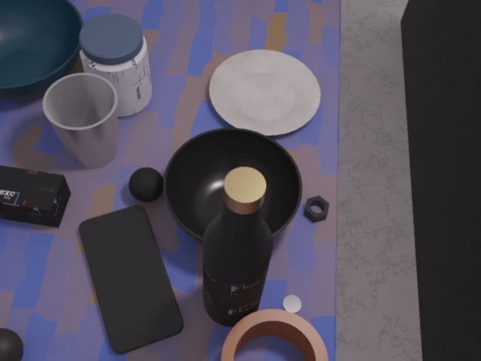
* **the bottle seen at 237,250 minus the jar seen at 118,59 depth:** -18.2 cm
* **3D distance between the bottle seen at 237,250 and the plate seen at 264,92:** 34.5 cm
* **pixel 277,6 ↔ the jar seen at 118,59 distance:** 30.8 cm
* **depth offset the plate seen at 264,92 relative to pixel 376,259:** -57.0 cm
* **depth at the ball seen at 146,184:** 63.1 cm
